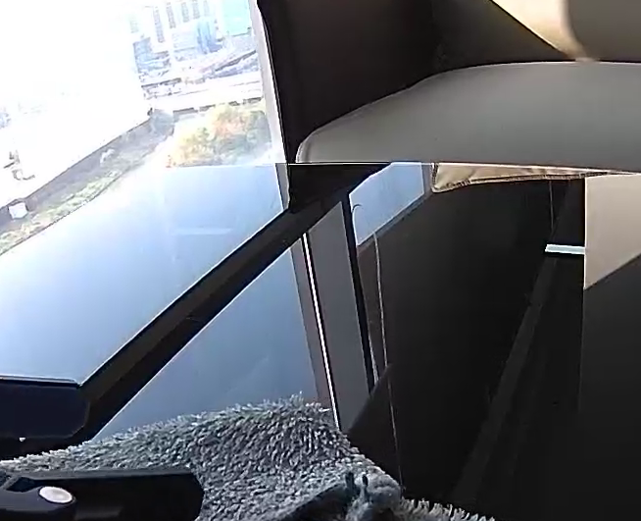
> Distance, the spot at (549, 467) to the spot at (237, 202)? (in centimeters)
Approximately 36.1 centimeters.
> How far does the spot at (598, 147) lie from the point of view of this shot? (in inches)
Depth: 30.4 inches.
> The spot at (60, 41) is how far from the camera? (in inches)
That's 58.3 inches.
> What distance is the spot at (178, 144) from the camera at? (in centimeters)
The spot at (178, 144) sits about 187.8 centimeters away.
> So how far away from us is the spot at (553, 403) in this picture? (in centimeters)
It's 26.4 centimeters away.
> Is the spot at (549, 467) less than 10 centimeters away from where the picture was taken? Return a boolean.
false
